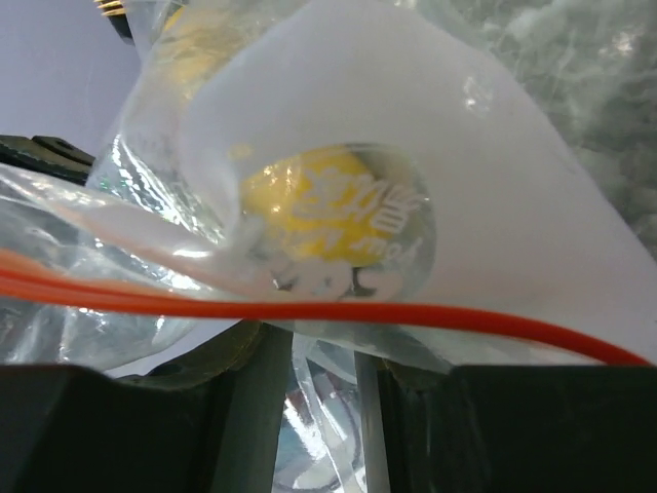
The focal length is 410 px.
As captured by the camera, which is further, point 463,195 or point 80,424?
point 463,195

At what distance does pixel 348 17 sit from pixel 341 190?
0.130ft

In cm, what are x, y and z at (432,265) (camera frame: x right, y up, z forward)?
(2.1, -0.5, 9.0)

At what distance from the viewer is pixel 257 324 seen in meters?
0.104

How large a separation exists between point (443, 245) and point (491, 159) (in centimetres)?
2.1

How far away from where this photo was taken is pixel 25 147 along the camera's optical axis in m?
0.160

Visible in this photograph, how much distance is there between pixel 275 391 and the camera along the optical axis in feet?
0.342

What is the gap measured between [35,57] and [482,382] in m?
0.609

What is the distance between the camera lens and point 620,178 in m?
0.075

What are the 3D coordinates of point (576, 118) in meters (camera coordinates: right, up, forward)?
(0.046, 0.024, 0.076)

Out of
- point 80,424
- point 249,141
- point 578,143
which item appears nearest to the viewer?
point 80,424

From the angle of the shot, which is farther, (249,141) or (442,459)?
(249,141)

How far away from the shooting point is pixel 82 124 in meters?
0.517

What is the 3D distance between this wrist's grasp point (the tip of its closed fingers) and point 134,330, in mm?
76

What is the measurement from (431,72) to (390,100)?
0.034 ft

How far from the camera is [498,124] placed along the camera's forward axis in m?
0.084

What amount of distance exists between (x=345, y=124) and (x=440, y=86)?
2.2 centimetres

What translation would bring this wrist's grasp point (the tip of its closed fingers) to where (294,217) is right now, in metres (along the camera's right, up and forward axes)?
(-0.004, 0.025, -0.056)

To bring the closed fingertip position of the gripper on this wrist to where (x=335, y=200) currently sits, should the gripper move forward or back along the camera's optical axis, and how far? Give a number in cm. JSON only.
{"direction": "back", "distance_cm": 5.8}

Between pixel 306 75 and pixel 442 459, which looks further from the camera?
pixel 306 75

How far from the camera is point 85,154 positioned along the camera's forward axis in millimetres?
192

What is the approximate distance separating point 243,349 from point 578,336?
71 mm

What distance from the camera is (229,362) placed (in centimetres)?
7.8

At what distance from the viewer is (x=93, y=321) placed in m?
0.156

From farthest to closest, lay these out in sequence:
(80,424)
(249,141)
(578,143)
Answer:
(249,141) → (578,143) → (80,424)

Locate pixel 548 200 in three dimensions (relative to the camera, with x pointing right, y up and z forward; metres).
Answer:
(0.044, 0.009, 0.082)

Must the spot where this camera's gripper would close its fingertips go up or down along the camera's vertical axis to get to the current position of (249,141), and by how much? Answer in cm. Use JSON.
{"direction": "up", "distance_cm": 4.4}
